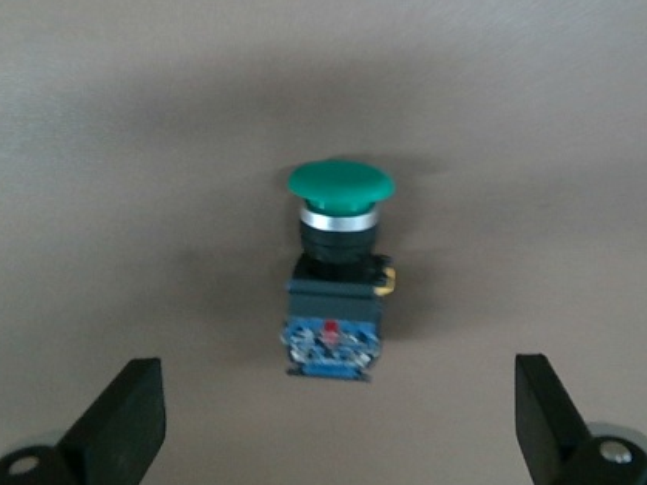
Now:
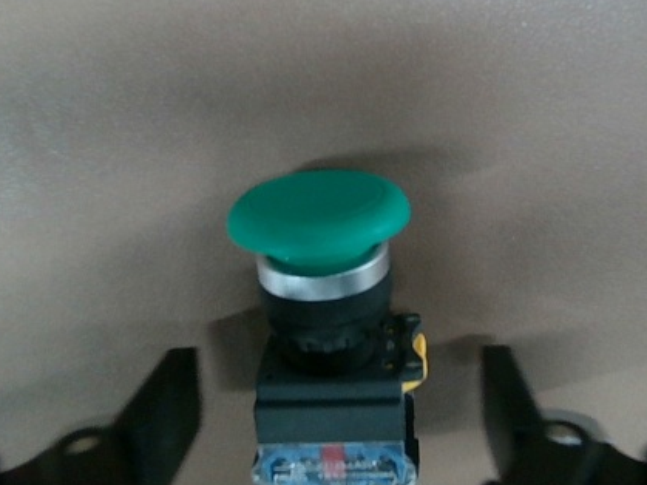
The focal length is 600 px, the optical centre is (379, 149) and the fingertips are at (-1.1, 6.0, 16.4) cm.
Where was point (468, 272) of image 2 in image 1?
[426, 235]
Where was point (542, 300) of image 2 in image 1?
[476, 255]
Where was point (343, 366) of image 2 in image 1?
[342, 275]
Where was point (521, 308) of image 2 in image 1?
[459, 259]
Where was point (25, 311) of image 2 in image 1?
[131, 233]
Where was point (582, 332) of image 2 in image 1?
[502, 277]
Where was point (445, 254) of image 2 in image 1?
[412, 222]
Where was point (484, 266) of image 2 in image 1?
[438, 232]
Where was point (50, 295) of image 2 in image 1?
[149, 225]
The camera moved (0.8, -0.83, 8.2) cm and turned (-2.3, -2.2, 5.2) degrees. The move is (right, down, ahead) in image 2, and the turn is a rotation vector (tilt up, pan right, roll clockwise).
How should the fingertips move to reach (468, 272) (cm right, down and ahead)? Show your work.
Match in image 1: (426, 235)
Lens distortion: small
Without the rotation = (426, 235) rotated by (2.3, 2.2, -5.2) degrees = (455, 205)
Parallax in y = 205 - 272 = -67 px
Pixels from centre = 205 - 149 = 56 px
Depth = (focal length * move down - pixels from centre * move ahead) / parallax = (600 * (-0.83) - 56 * 8.2) / (-67) = (-498 - 459.2) / (-67) = -957.2 / (-67) = 14.3 cm
Right of the camera = (x - centre x) * depth / focal length = (468 - 379) * 14.3 / 600 = 2.1 cm
Down from the camera = (y - centre y) * depth / focal length = (272 - 149) * 14.3 / 600 = 2.9 cm
Offset = (right, down, depth) - fingertips = (2.1, 2.9, 14.3) - (-1.1, 6.0, 16.4) = (3.2, -3.1, -2.1) cm
Between the fingers? no
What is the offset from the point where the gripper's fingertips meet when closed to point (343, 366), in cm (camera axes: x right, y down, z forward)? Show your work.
Match in image 1: (342, 275)
Lens distortion: small
Without the rotation = (342, 275) rotated by (2.3, 2.2, -5.2) degrees = (376, 252)
Parallax in y = 252 - 366 = -114 px
Pixels from centre = 252 - 149 = 103 px
Depth = (focal length * move down - pixels from centre * move ahead) / parallax = (600 * (-0.83) - 103 * 8.2) / (-114) = (-498 - 844.6) / (-114) = -1342.6 / (-114) = 11.8 cm
Right of the camera = (x - centre x) * depth / focal length = (343 - 379) * 11.8 / 600 = -0.7 cm
Down from the camera = (y - centre y) * depth / focal length = (366 - 149) * 11.8 / 600 = 4.3 cm
Offset = (right, down, depth) - fingertips = (-0.7, 4.3, 11.8) - (-1.1, 6.0, 16.4) = (0.4, -1.7, -4.6) cm
Between the fingers? no
